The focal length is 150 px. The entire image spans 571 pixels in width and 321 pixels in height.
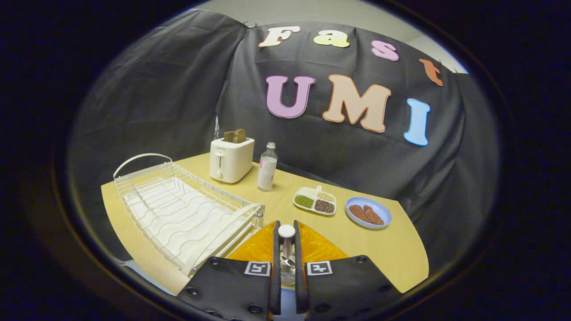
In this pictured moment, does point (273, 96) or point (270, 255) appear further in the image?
point (273, 96)

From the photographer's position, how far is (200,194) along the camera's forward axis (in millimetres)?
423

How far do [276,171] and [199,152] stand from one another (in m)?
0.586

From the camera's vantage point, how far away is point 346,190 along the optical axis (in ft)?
2.123

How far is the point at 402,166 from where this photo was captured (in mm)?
634

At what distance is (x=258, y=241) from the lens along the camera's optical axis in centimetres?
9.9

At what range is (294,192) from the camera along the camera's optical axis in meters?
0.574

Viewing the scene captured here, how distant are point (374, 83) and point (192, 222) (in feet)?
3.514

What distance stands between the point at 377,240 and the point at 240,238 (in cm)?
40.1

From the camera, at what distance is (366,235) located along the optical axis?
0.365 metres

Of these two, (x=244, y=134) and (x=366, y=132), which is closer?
(x=244, y=134)

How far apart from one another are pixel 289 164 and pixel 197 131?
2.190ft

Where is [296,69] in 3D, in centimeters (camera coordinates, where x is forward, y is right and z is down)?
(71.1, 4.8, -68.9)

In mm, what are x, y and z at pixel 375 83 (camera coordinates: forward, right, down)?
(589, 497, -547)

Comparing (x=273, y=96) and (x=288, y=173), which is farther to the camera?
(x=273, y=96)

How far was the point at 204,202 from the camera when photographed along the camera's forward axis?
38.9 cm

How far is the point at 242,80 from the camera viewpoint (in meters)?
0.808
